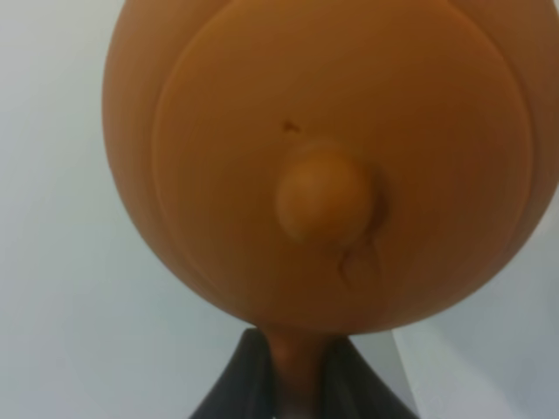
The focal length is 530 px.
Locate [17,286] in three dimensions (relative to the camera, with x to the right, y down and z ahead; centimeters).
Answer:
(-12.3, 3.8, 25.3)

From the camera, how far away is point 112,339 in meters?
0.254

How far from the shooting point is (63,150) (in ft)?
0.774

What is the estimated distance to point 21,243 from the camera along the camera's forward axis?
0.816 ft

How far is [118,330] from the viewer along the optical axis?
25.3 centimetres

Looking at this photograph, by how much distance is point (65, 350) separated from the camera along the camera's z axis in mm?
257

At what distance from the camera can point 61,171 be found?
0.238 meters

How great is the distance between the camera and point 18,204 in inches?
9.64

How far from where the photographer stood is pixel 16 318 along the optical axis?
0.838ft

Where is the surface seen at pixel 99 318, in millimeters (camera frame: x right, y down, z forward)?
(-85, 53, 253)

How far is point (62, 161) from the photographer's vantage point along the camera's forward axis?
23.7 cm
